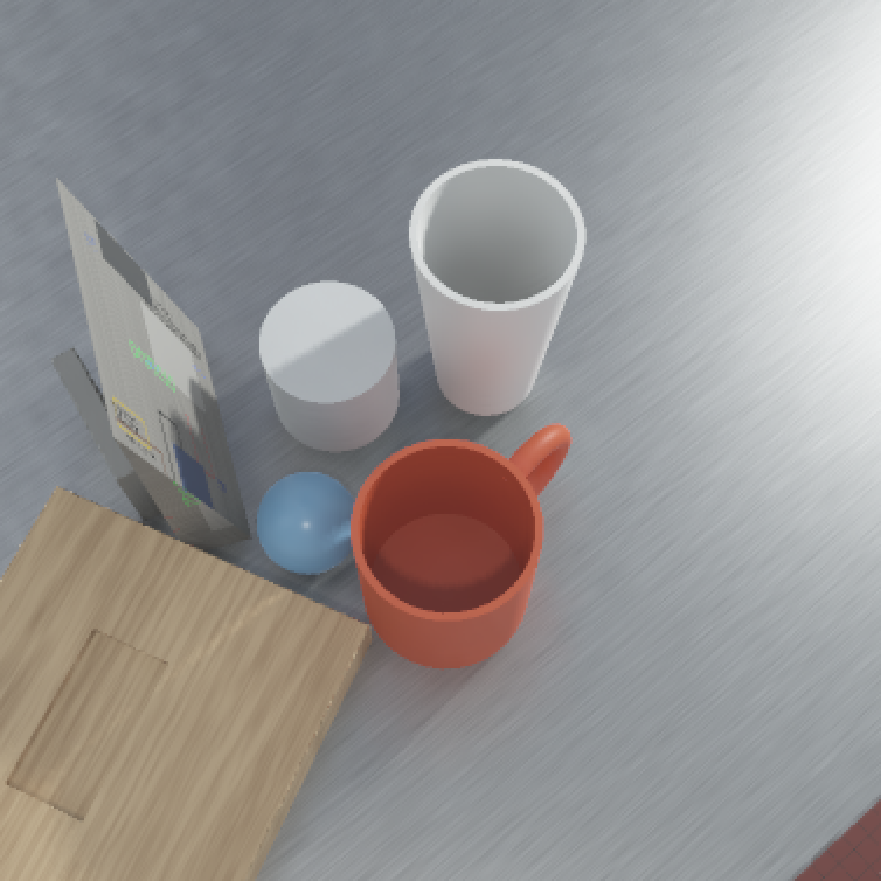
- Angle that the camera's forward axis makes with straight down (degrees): 24
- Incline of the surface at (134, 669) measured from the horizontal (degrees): 0
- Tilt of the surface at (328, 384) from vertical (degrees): 90
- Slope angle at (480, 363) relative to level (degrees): 85
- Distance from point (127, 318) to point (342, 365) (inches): 3
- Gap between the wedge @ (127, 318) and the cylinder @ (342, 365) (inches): 1
